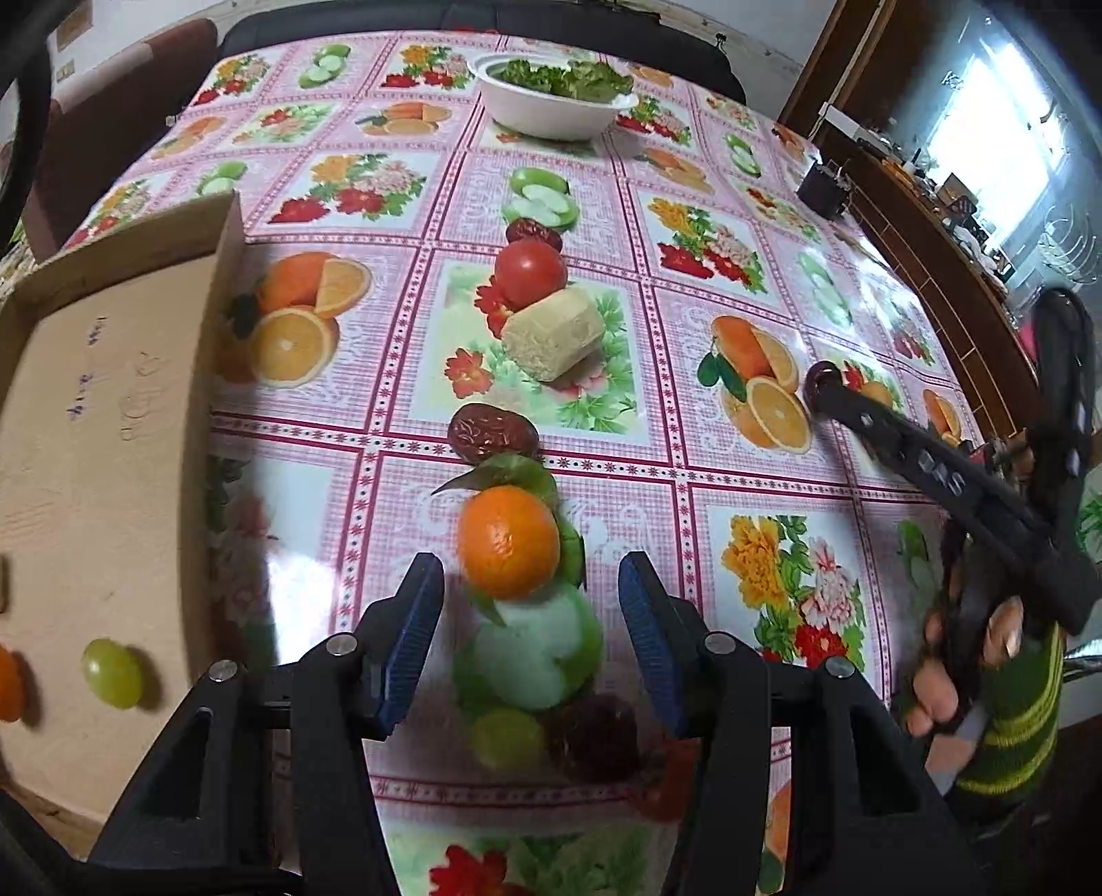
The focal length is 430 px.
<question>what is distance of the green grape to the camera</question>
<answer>10.1cm</answer>
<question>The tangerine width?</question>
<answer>3.0cm</answer>
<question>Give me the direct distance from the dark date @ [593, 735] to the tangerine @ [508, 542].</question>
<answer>7.4cm</answer>
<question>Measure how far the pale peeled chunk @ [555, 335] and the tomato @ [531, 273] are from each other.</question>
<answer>3.8cm</answer>
